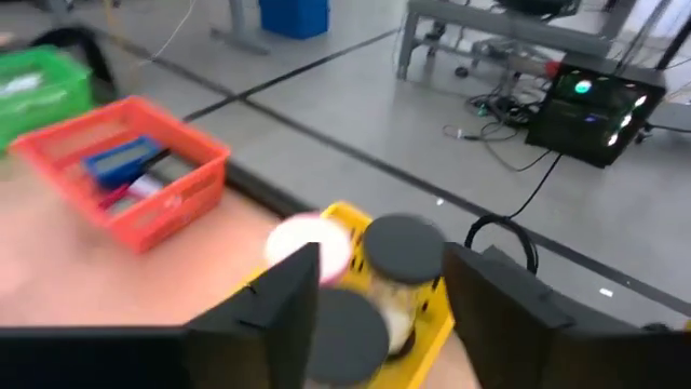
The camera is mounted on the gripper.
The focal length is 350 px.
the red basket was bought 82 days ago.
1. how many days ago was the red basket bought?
82 days ago
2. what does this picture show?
a blurry view past dark gripper fingers of colorful plastic baskets on a table, with a grey floor and some equipment and cables behind.
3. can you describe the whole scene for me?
it looks like a workshop or lab, seen from above a light brownish table holding green, red and yellow plastic baskets. the red one has small items in it and the yellow one holds round-topped containers. beyond the table there's a grey floor with dark lines, loose cables and a black box with lights.
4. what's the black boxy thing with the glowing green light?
some kind of electronic equipment
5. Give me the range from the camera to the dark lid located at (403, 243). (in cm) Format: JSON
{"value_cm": 18.7}
